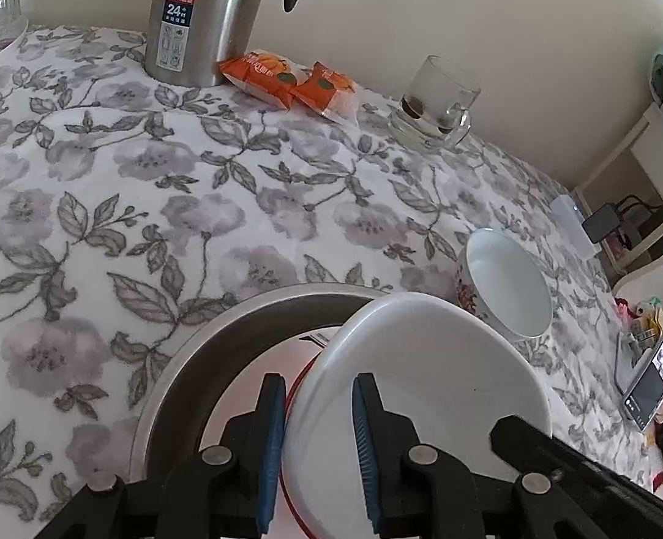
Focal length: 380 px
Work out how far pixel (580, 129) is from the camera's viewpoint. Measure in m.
0.586 m.
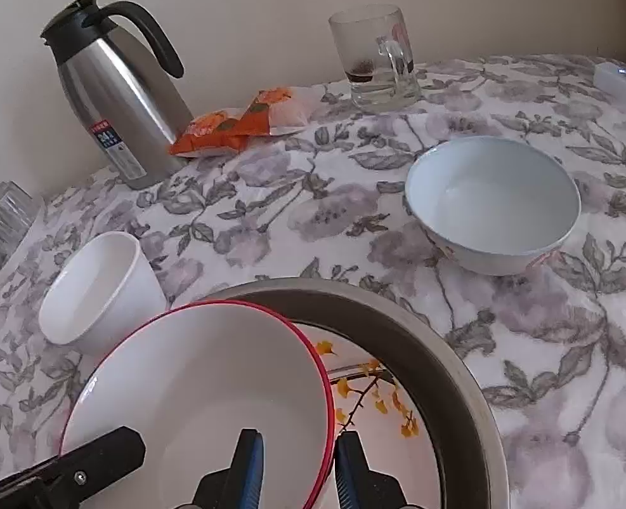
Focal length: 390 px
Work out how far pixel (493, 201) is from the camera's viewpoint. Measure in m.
0.255 m.
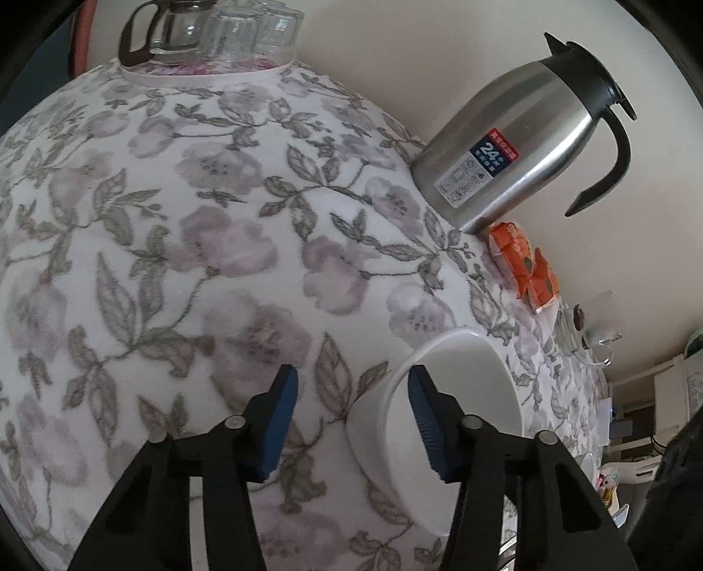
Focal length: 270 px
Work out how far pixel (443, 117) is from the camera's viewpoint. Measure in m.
0.320 m.
